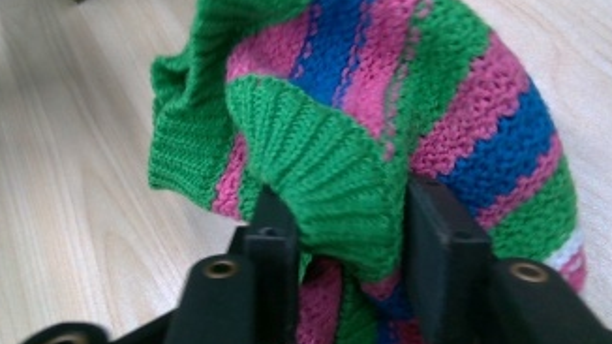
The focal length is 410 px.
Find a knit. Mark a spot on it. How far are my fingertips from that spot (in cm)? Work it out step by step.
Where the fingertips would meet: at (341, 196), depth: about 11.2 cm
Knit: at (344, 83), depth: about 9.5 cm
Forward = object depth - fingertip depth = 9.5 - 11.2 = -1.7 cm
Right of the fingertips: about -0.1 cm
Down from the fingertips: about -2.7 cm
Distance = sqrt(forward^2 + right^2 + down^2) = sqrt((-1.7)^2 + (-0.1)^2 + (-2.7)^2) = 3.2 cm
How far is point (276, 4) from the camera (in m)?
0.093
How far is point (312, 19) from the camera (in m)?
0.093
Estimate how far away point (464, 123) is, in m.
0.092
